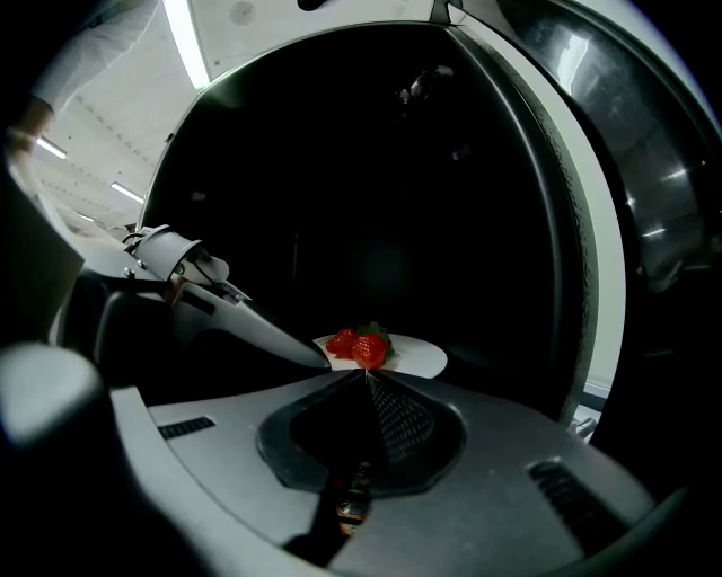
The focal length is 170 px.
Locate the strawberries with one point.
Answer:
(358,344)

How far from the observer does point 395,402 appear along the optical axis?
0.262 feet

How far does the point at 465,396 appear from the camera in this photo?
0.063 metres

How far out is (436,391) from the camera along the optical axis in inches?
2.77

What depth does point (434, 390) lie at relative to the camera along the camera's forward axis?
0.234ft

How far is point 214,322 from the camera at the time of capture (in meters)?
0.092

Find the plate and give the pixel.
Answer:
(417, 357)

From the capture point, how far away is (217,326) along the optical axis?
92 mm

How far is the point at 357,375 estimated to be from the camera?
0.096 metres

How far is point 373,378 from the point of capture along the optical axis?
97 mm

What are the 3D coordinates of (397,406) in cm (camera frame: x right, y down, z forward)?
(1.8, 6.2, 7.8)

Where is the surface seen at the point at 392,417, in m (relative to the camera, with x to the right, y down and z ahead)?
(0.016, 0.072, 0.081)
